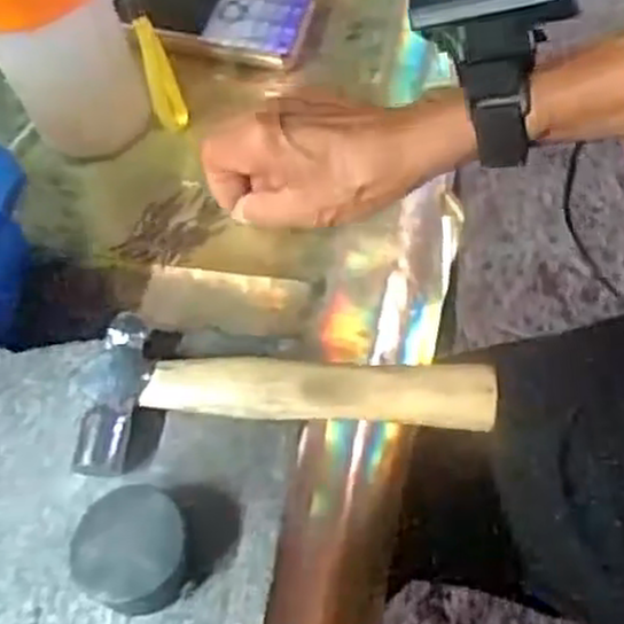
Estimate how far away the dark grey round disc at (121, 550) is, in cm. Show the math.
Endpoints: (128, 484), (128, 616)
Physical span: about 4.4 cm
Span in pixels = 616 - 484 = 132 px
Focal length: about 900 px
Distance from the camera = focal length * physical span / span in pixels = 900 * 4.4 / 132 = 30.0 cm
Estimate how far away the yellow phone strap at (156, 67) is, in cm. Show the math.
Endpoints: (140, 17), (177, 131)
Physical span: about 6.1 cm
Span in pixels = sqrt((177 - 140)^2 + (131 - 17)^2) = 120 px
Distance from the camera = focal length * physical span / span in pixels = 900 * 6.1 / 120 = 45.8 cm
